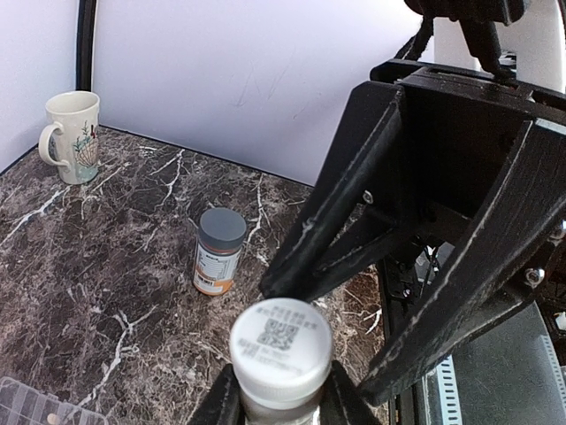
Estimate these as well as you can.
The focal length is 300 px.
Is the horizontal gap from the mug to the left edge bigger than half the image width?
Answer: No
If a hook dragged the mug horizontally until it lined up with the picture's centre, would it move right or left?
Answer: Right
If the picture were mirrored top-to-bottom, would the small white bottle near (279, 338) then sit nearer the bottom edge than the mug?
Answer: No
